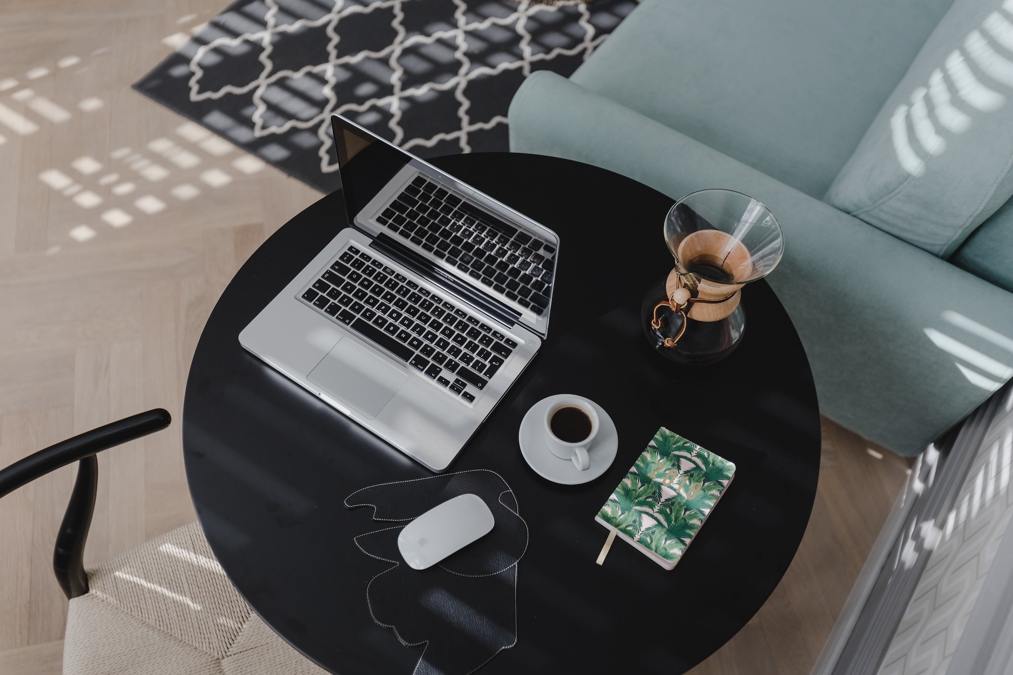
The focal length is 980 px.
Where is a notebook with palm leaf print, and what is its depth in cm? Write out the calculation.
Pixel: (666, 497)
Edge pixels: (630, 542), (704, 449)
Size in pixels = √((704 − 630)² + (542 − 449)²) = 119 px
Real size ≈ 13.5 cm
Depth = focal length × real size ÷ size in pixels = 980 × 13.5 ÷ 119 = 111.2 cm
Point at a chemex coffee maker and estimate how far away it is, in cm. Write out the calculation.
Pixel: (710, 275)
Edge pixels: (675, 360), (740, 194)
Size in pixels = √((740 − 675)² + (360 − 194)²) = 178 px
Real size ≈ 21.4 cm
Depth = focal length × real size ÷ size in pixels = 980 × 21.4 ÷ 178 = 117.8 cm
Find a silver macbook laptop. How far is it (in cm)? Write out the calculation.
Pixel: (412, 304)
Edge pixels: (382, 438), (439, 170)
Size in pixels = √((439 − 382)² + (438 − 170)²) = 274 px
Real size ≈ 33.6 cm
Depth = focal length × real size ÷ size in pixels = 980 × 33.6 ÷ 274 = 120.2 cm
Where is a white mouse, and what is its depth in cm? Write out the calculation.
Pixel: (443, 530)
Edge pixels: (401, 554), (488, 507)
Size in pixels = √((488 − 401)² + (554 − 507)²) = 99 px
Real size ≈ 11.1 cm
Depth = focal length × real size ÷ size in pixels = 980 × 11.1 ÷ 99 = 109.9 cm
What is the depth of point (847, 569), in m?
1.610
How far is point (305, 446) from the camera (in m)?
1.156
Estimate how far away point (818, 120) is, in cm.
166.8
